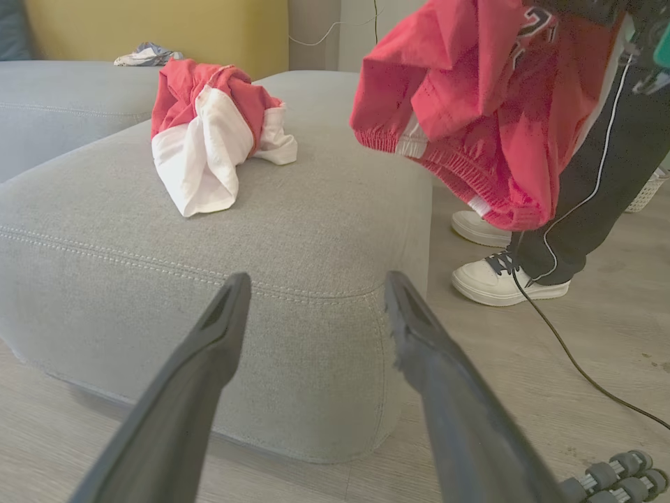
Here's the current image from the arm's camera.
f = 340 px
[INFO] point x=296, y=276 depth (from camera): 30.1 centimeters
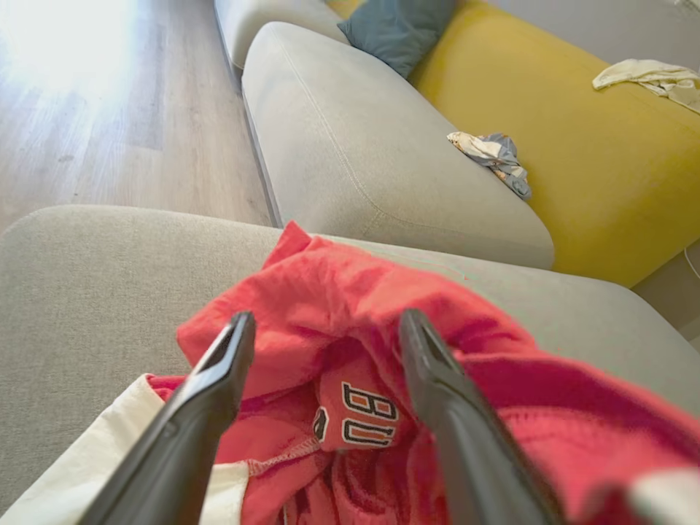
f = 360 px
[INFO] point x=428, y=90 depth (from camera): 132.3 centimeters
